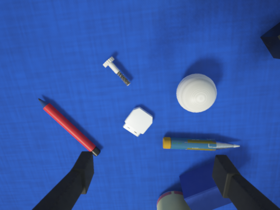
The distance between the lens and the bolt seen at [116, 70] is 0.215 meters.
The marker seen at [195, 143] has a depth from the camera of 0.237 meters.
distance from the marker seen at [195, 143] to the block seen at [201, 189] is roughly 0.055 meters
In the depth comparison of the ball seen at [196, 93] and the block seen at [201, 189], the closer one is the ball.
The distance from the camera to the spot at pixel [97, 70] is 0.227 meters.
